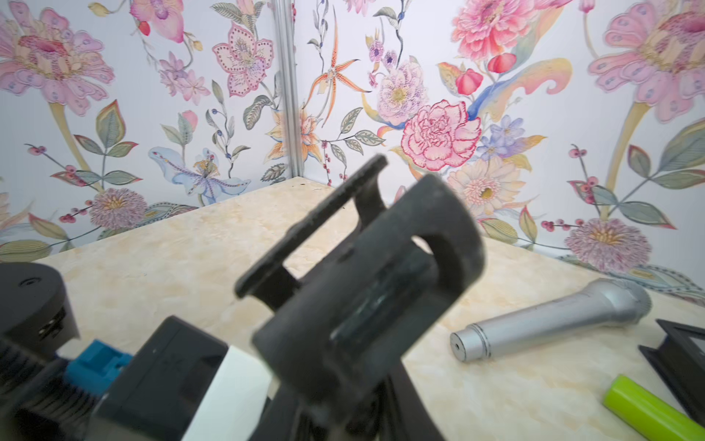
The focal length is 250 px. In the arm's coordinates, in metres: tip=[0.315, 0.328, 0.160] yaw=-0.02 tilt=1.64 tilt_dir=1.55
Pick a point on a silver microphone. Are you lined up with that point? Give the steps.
Silver microphone: pixel (553, 316)
Going straight down, the gripper lands at: (346, 352)
Error right in the image ≈ 0.220 m
Error up in the image ≈ 0.135 m
Image right, in the arm's axes = (cos(yaw), sin(yaw)) = (cos(-0.02), sin(-0.02)) = (1.000, -0.020)
Image up, in the arm's axes = (-sin(yaw), cos(yaw)) = (0.020, 1.000)
Move = error right × image right + error up × image up = 0.220 × (1.000, -0.020) + 0.135 × (0.020, 1.000) = (0.223, 0.131) m
Goal = tip + move = (0.315, 0.328) + (0.223, 0.131) = (0.538, 0.459) m
Length of the move = √(0.223² + 0.131²) = 0.259 m
Lined up (within 0.02 m)? 0.259 ≥ 0.02, so no
